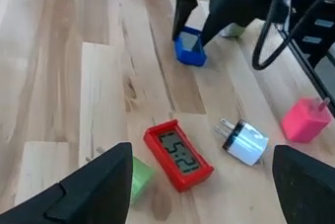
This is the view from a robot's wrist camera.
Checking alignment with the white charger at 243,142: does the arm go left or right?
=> For the white charger at 243,142, it's right.
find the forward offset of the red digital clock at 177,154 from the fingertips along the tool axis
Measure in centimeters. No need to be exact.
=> About 16 cm.
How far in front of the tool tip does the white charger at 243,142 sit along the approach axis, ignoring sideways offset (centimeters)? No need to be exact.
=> 18 cm or so.
